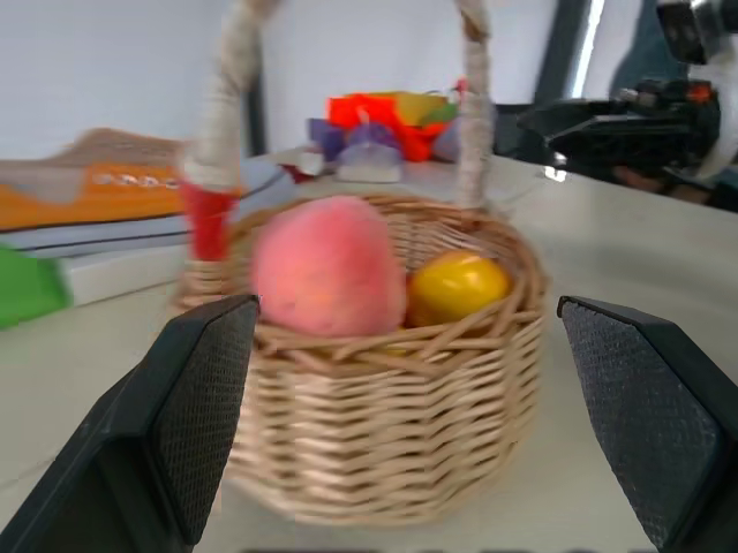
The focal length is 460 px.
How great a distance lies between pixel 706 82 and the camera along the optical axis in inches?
10.05

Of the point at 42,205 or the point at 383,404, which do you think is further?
the point at 42,205

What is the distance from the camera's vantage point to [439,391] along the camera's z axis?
0.573 ft

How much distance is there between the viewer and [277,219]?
0.635ft

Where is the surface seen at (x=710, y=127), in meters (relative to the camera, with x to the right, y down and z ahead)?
(0.194, -0.087, 0.254)

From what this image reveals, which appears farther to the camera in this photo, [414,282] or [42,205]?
[42,205]

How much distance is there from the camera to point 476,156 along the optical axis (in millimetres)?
286

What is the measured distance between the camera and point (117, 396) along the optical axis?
0.205 ft

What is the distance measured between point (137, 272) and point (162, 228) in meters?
0.044

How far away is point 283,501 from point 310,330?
9.4cm

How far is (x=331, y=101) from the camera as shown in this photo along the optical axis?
74.4cm

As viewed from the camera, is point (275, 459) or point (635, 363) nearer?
point (635, 363)

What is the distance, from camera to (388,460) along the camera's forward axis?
0.189 metres

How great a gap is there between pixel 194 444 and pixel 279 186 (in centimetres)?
39.9

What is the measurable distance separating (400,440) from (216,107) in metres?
0.146

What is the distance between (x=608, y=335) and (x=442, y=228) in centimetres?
24.1

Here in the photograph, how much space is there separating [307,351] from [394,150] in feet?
1.721

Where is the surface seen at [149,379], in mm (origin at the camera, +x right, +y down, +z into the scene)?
(-31, 14, 64)

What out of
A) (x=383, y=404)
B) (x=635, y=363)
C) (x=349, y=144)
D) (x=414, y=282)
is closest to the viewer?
(x=635, y=363)

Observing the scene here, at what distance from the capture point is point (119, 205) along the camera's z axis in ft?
1.261

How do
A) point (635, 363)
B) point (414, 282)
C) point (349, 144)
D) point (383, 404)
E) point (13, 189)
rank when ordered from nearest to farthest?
point (635, 363) < point (383, 404) < point (414, 282) < point (13, 189) < point (349, 144)

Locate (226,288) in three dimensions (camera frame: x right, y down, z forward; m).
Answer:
(-0.061, 0.003, 0.193)

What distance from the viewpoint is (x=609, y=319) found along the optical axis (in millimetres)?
85
